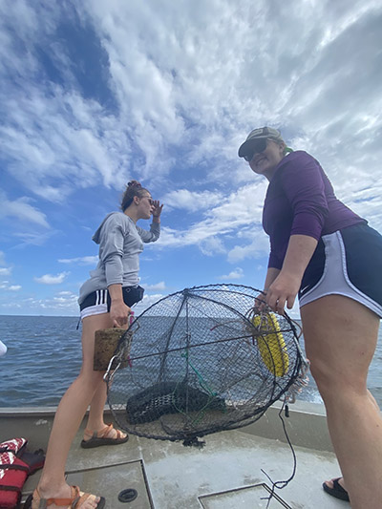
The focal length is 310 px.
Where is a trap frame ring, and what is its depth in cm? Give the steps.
Pixel: (190, 345)
Opposite edges: (114, 371), (297, 343)
Span in the image = sqrt((297 - 114)**2 + (371 - 343)**2) = 185 px
Physical span ~ 89.5 cm
Depth = focal length * physical span / span in the image = 310 * 89.5 / 185 = 150.0 cm
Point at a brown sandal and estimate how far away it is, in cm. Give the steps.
Pixel: (62, 502)
Opposite edges: (25, 501), (104, 498)
Span in the image = sqrt((104 - 25)**2 + (501 - 498)**2) = 79 px
Physical span ~ 28.9 cm
Depth = focal length * physical span / span in the image = 310 * 28.9 / 79 = 113.4 cm
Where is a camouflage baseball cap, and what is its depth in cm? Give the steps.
Pixel: (256, 137)
Opposite edges: (238, 153), (276, 129)
Span in the image = sqrt((276 - 238)**2 + (153 - 129)**2) = 45 px
Physical span ~ 19.5 cm
Depth = focal length * physical span / span in the image = 310 * 19.5 / 45 = 134.3 cm
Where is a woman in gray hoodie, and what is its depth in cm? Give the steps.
Pixel: (99, 315)
Opposite edges: (56, 504), (139, 183)
Span in the image = sqrt((139 - 56)**2 + (504 - 183)**2) = 332 px
Physical span ~ 150.9 cm
Depth = focal length * physical span / span in the image = 310 * 150.9 / 332 = 140.9 cm
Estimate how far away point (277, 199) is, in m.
1.225
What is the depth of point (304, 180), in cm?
108.6
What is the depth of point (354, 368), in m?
0.947
